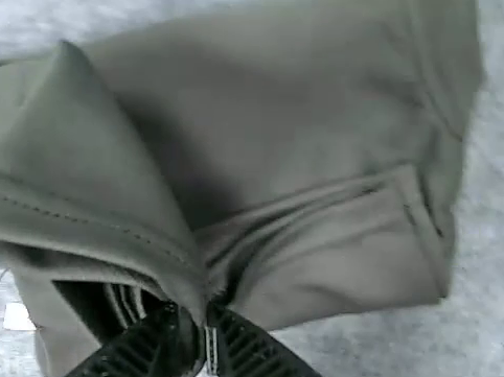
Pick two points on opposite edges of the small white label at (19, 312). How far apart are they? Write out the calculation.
Real size ~ 1.5 cm
Endpoints: (19, 302), (19, 330)
Size in the image = 330 - 302 = 28 px
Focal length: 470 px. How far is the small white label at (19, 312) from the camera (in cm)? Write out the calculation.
Distance from the camera = focal length * real size / size in the image = 470 * 1.5 / 28 = 25.2 cm
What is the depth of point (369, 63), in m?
0.202
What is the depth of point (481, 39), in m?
0.209
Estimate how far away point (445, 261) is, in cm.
22.3
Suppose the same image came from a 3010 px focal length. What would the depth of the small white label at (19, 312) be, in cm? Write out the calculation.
Distance from the camera = focal length * real size / size in the image = 3010 * 1.5 / 28 = 161.2 cm
